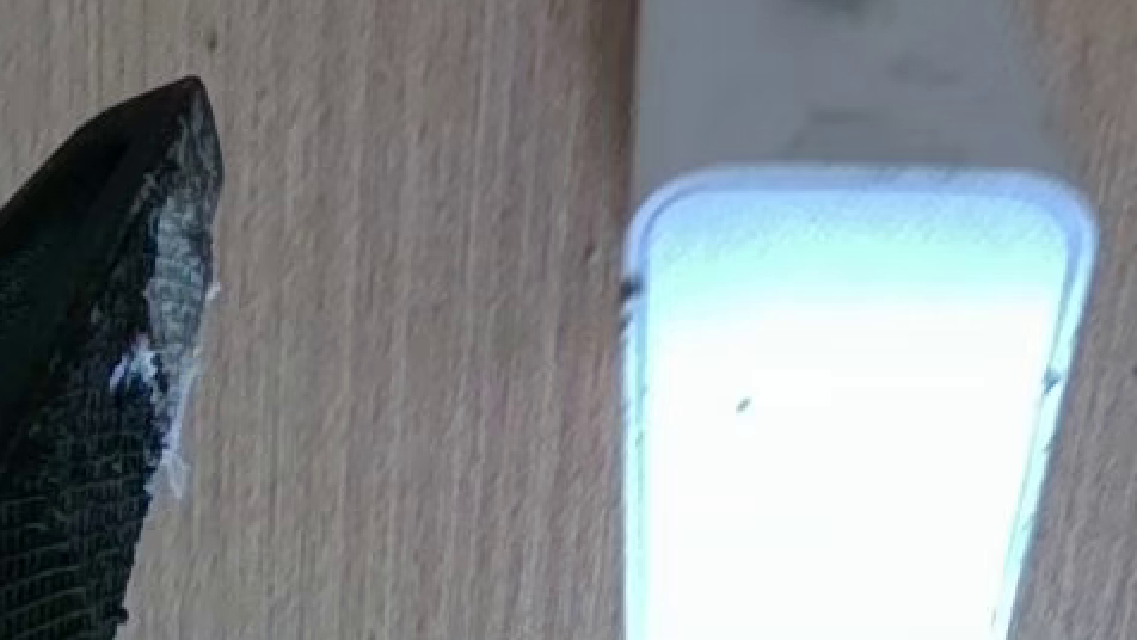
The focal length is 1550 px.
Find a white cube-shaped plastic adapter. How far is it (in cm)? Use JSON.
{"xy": [863, 218], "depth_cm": 10.0}
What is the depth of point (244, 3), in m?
0.167
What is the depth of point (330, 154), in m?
0.174
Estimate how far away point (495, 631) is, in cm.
19.1
